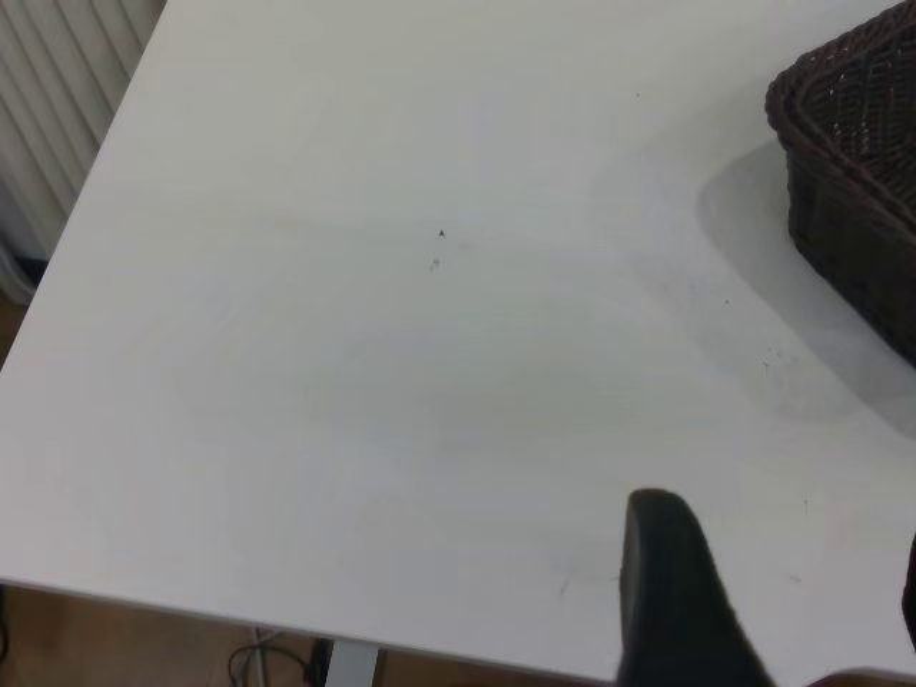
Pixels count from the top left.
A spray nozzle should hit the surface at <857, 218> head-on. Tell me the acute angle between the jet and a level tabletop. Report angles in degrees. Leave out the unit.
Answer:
20
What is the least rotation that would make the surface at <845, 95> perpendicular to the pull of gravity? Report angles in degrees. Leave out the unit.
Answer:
64
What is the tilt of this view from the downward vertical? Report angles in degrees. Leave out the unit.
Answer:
29
